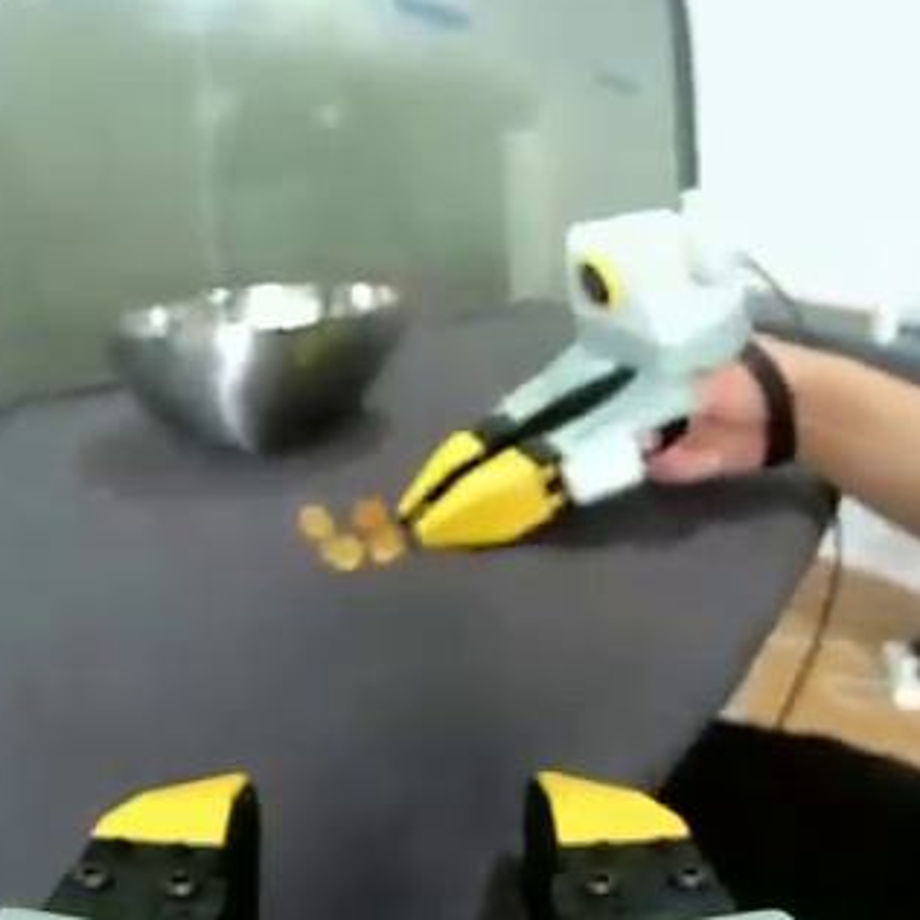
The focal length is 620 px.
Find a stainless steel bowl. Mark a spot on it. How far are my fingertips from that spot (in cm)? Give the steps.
Where the fingertips would meet: at (380, 726), depth ≈ 12.4 cm
Stainless steel bowl: at (254, 368), depth ≈ 31.7 cm
Ahead = object depth - fingertip depth = 31.7 - 12.4 = 19.3 cm
Right of the fingertips ≈ -7.0 cm
Down from the fingertips ≈ -11.4 cm
Distance = √(ahead² + right² + down²) = √(19.3² + (-7.0)² + (-11.4)²) = 23.5 cm
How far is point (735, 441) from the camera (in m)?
0.28
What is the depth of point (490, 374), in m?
0.56
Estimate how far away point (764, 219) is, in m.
1.28
